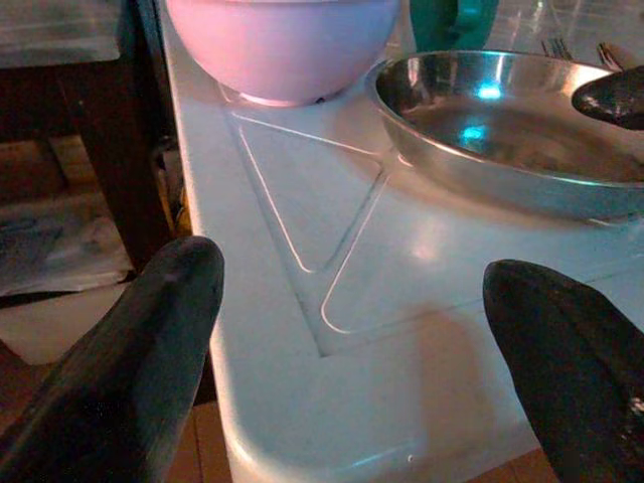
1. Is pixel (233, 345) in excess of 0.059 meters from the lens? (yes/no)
Yes.
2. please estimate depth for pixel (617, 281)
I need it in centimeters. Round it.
14 centimeters.
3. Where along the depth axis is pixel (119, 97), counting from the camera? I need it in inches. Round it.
16 inches.
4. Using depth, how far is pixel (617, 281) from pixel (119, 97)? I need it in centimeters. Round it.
43 centimeters.
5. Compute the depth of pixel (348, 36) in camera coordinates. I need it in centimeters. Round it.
21 centimeters.
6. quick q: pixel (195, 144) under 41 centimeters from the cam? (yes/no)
Yes.
